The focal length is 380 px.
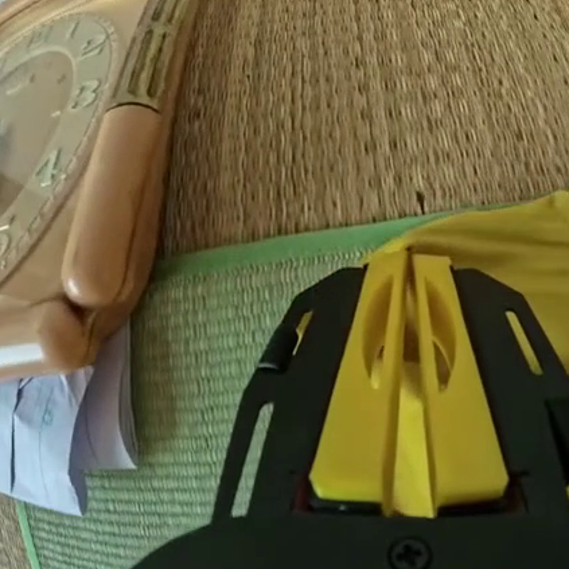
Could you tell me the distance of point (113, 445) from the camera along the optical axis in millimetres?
166

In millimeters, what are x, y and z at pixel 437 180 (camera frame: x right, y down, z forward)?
(71, -50, 164)

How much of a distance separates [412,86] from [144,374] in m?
0.200

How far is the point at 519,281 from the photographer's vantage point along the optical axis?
0.458 ft

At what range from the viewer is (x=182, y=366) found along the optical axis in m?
0.177

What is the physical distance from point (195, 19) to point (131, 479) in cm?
28.0

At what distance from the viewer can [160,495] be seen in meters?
0.168

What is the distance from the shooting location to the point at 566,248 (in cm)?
13.4

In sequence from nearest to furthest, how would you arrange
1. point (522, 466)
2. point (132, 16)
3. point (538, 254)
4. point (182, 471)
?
1. point (522, 466)
2. point (538, 254)
3. point (182, 471)
4. point (132, 16)

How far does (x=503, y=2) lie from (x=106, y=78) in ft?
0.830

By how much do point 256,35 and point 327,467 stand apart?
0.239m

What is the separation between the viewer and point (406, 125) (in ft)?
0.570

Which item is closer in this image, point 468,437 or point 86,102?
point 468,437

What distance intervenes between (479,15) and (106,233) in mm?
238

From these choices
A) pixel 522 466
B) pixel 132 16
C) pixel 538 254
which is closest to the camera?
pixel 522 466

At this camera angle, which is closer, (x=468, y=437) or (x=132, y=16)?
(x=468, y=437)

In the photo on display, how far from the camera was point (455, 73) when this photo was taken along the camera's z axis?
173mm

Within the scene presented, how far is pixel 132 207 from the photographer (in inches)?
5.49

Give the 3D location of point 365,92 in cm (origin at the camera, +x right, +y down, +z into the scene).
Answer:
(3.8, -10.3, 18.4)

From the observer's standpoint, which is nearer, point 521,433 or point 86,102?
point 521,433

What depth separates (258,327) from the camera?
17.1 cm

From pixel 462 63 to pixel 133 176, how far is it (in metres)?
0.177

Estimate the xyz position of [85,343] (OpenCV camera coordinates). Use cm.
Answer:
(-7.5, 2.1, 13.4)
